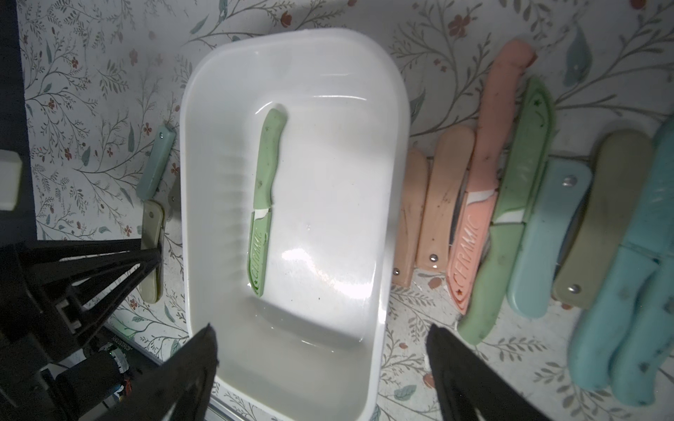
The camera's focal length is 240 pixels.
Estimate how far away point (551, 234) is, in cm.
14.8
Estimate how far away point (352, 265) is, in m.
0.21
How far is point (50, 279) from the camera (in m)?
0.16
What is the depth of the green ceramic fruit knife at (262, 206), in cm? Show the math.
True size ≈ 16.6 cm
Edges: (251, 287), (276, 109)
Apparent size = √((276 - 251)² + (287 - 109)²) = 180 px
Distance from the camera = focal length × true size / apparent size = 240 × 16.6 / 180 = 22.1 cm
